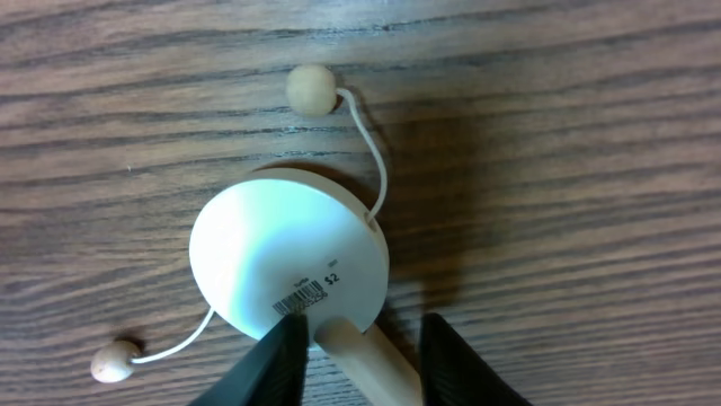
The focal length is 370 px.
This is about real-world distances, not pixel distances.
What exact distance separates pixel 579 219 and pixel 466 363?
2.15 inches

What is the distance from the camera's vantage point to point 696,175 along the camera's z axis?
91mm

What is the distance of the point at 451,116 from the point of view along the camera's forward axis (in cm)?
8.9

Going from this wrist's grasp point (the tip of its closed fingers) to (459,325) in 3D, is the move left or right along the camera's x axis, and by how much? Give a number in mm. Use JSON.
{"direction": "right", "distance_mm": 30}

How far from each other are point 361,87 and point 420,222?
3.8cm

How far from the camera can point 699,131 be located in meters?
0.088

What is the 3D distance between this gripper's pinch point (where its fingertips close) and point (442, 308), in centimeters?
2.7

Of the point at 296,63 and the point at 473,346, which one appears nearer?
the point at 296,63

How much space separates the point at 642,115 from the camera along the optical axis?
88mm

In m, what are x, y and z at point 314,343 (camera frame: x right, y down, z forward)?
(-0.011, 0.037, 0.095)

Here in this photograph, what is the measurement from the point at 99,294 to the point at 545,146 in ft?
0.430

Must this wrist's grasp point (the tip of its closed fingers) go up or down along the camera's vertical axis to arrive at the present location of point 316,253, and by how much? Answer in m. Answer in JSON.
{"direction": "up", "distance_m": 0.023}

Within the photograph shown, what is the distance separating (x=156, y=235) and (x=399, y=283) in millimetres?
69

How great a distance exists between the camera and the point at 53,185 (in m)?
0.098

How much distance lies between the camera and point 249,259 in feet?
0.289

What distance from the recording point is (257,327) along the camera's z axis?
94mm

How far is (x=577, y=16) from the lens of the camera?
3.23 inches

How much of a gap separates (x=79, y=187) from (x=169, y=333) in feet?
0.160

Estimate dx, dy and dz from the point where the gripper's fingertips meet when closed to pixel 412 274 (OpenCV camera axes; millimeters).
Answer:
(16, -14, 7)

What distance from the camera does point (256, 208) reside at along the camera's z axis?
0.084 meters

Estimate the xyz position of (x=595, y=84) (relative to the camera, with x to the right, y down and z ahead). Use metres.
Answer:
(0.057, -0.028, 0.086)

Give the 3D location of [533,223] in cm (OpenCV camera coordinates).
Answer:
(4.7, 0.6, 9.6)

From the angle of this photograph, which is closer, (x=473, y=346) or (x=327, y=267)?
(x=327, y=267)
